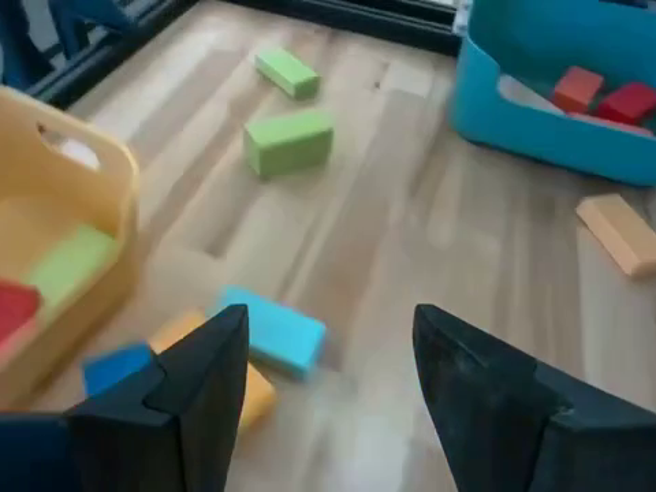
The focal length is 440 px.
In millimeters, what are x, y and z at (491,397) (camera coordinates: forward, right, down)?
(75, 27, 25)

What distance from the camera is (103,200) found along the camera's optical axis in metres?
0.247

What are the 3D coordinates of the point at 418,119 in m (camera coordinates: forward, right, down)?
(0.397, 0.079, -0.111)

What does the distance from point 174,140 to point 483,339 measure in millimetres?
314

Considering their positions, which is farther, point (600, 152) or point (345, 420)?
point (600, 152)

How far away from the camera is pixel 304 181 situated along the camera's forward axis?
33.2 centimetres

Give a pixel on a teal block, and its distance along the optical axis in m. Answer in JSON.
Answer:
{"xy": [272, 332], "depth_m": 0.234}

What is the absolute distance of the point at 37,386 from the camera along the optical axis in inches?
8.43

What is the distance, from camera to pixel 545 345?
26.9 centimetres

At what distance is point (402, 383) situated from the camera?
243 mm

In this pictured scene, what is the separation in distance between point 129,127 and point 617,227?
37.0cm

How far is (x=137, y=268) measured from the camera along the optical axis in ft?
0.823

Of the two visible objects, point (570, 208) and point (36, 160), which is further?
point (570, 208)

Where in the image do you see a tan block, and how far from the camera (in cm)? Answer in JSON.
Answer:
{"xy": [625, 233], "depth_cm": 31.7}

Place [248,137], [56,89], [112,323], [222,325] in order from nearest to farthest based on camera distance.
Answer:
[222,325]
[112,323]
[248,137]
[56,89]

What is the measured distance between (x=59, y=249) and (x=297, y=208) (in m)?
0.154

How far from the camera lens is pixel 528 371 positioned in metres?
0.074

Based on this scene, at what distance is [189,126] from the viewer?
13.98 inches

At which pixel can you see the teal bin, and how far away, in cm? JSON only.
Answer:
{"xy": [593, 89], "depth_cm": 40.2}

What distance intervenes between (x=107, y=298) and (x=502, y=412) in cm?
21.4
